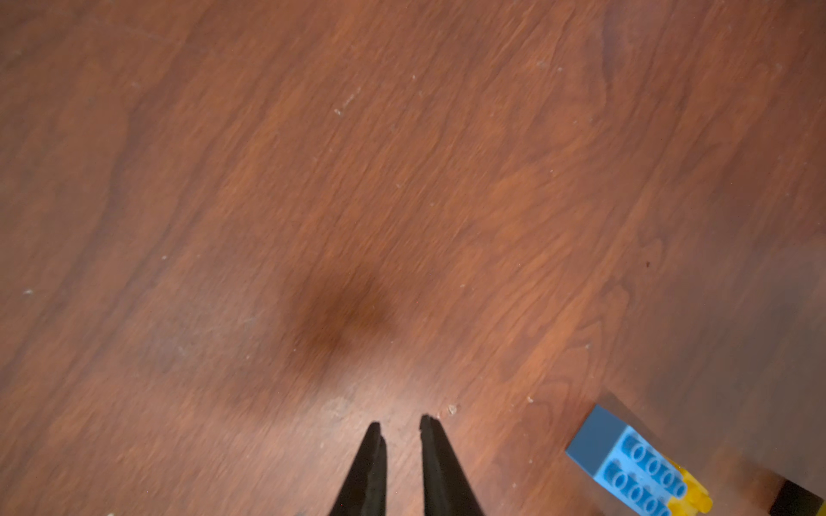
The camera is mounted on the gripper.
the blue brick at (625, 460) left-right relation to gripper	right
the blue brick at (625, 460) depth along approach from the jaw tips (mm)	27
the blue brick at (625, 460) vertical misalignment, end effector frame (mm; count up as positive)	-66
